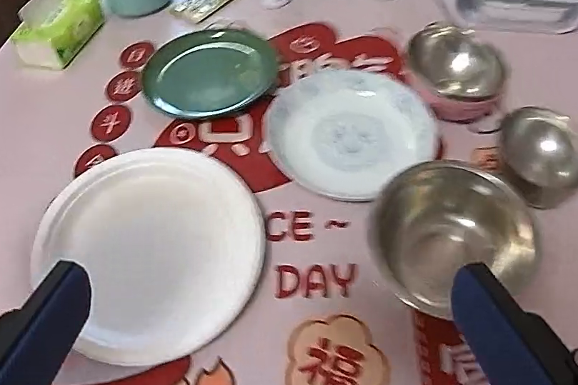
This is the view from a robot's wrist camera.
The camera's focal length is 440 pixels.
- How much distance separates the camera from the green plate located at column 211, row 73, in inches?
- 21.7 inches
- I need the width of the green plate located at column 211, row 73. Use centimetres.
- 17.5 centimetres
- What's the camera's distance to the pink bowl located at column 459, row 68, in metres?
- 0.476 metres
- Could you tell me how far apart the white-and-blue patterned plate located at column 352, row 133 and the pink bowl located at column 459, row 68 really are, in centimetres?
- 15.3 centimetres
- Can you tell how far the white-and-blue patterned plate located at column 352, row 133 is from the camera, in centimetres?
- 46.6 centimetres
